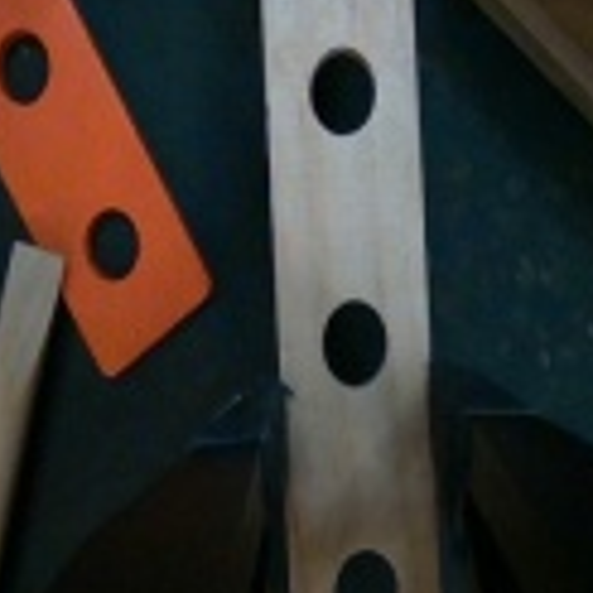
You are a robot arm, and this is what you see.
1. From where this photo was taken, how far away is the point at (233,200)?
Approximately 178 mm
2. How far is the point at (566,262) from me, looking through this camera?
Approximately 178 mm
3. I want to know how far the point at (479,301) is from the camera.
Approximately 179 mm
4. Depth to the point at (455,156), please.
Approximately 178 mm
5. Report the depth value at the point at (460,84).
Approximately 178 mm
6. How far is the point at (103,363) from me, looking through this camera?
Approximately 173 mm
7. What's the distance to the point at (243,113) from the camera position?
Approximately 178 mm
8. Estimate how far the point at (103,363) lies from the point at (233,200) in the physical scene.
Approximately 41 mm
